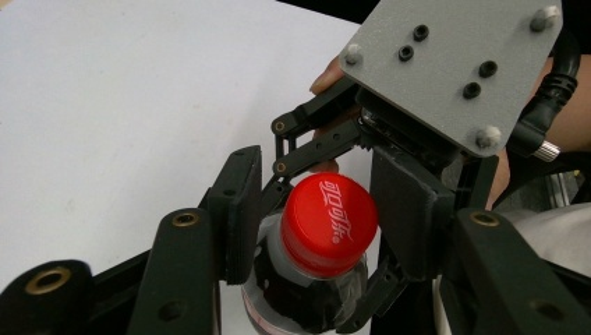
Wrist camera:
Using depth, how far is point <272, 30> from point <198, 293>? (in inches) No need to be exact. 17 inches
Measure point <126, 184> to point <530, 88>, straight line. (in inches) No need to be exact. 12 inches
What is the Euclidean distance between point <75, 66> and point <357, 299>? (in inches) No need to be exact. 15 inches
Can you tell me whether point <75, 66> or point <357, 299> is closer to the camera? point <357, 299>
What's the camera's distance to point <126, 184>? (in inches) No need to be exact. 11 inches
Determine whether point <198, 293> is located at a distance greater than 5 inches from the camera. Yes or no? no
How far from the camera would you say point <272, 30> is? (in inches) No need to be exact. 17 inches
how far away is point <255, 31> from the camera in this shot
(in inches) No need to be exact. 17 inches
